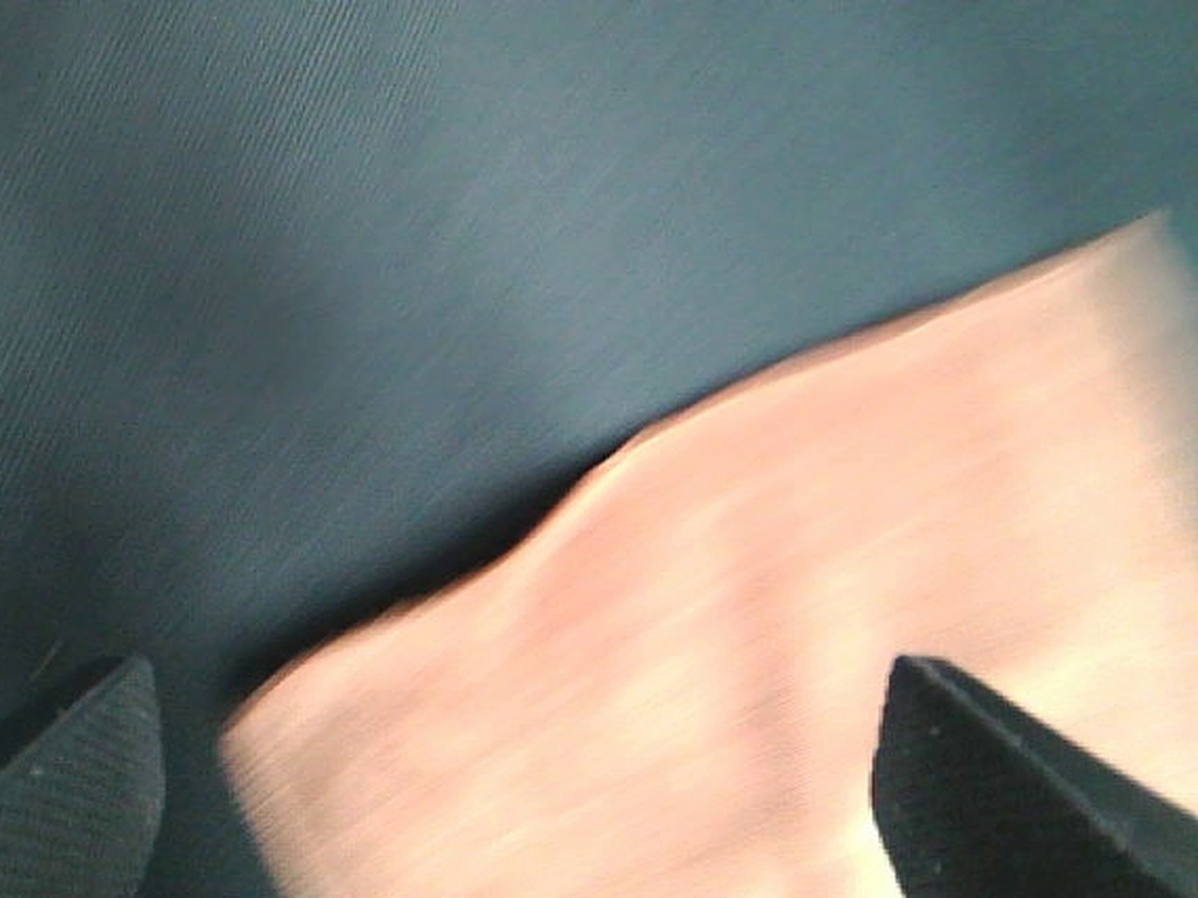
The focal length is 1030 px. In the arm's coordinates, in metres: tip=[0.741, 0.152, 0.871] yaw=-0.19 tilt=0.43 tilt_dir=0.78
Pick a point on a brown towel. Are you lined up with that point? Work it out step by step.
Brown towel: pixel (570, 783)
Where the gripper would land: (368, 576)
Error right in the picture ≈ 0.052 m
Error up in the picture ≈ -0.053 m
Picture right, in the arm's axes = (cos(yaw), sin(yaw)) = (cos(-0.19), sin(-0.19)) = (0.982, -0.189)
Picture up, in the arm's axes = (-sin(yaw), cos(yaw)) = (0.189, 0.982)
Move = error right × picture right + error up × picture up = 0.052 × (0.982, -0.189) + (-0.053) × (0.189, 0.982) = (0.041, -0.062) m
New position = tip + move = (0.741, 0.152) + (0.041, -0.062) = (0.782, 0.090) m
Distance to move = √(0.041² + (-0.062)²) = 0.074 m
Lined up (within 0.02 m)? 0.074 ≥ 0.02, so no
